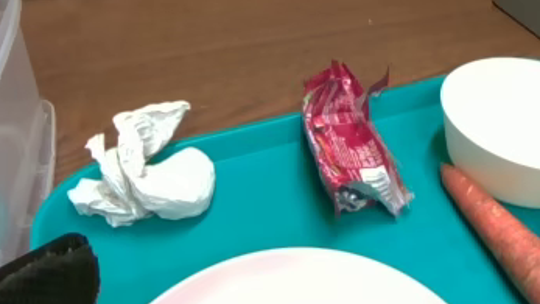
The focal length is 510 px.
With col = 1 - int(2 * x / width), which index would the red crinkled snack wrapper get, column 1 or column 0?

Column 0

To bring the red crinkled snack wrapper to the middle of the view, should the image content be dragged right or left?

Left

